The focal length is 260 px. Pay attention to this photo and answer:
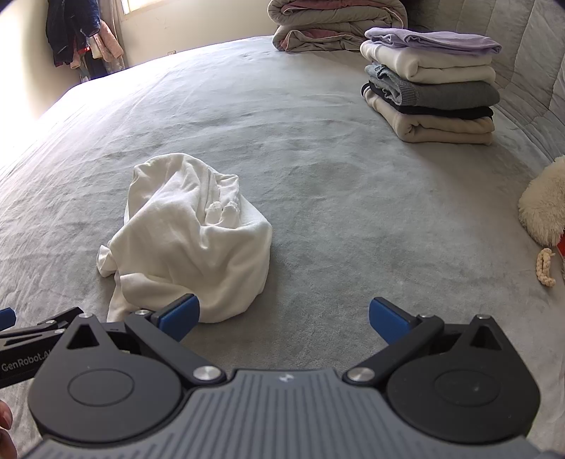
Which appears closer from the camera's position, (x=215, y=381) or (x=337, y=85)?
(x=215, y=381)

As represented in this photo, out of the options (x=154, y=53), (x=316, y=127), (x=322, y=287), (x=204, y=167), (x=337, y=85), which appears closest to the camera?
(x=322, y=287)

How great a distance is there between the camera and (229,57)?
81.9cm

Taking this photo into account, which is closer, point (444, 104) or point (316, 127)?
point (444, 104)

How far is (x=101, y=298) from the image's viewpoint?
0.729ft

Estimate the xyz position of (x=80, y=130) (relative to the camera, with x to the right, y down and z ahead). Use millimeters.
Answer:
(-610, -310, 565)

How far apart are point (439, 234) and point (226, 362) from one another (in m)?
0.235

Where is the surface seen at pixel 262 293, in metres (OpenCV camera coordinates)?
(-0.018, 0.050, 0.217)

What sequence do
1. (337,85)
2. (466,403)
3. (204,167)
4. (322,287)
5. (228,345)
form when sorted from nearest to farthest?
(466,403), (228,345), (322,287), (204,167), (337,85)

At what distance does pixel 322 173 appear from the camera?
314mm

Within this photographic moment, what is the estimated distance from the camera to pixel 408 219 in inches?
10.15

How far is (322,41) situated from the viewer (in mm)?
749

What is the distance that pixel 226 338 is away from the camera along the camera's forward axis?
7.61 inches

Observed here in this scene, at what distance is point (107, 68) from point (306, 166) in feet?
9.051

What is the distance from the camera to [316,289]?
0.215 m

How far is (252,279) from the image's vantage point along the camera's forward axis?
206 mm

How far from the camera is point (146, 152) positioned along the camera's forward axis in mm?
402

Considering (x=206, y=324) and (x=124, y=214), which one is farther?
(x=124, y=214)

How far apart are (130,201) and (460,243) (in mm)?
366

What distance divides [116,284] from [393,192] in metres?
0.320

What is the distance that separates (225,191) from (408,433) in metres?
0.253

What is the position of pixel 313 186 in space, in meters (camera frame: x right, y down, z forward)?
(0.033, -0.055, 0.300)

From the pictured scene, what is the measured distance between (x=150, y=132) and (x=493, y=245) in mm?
588
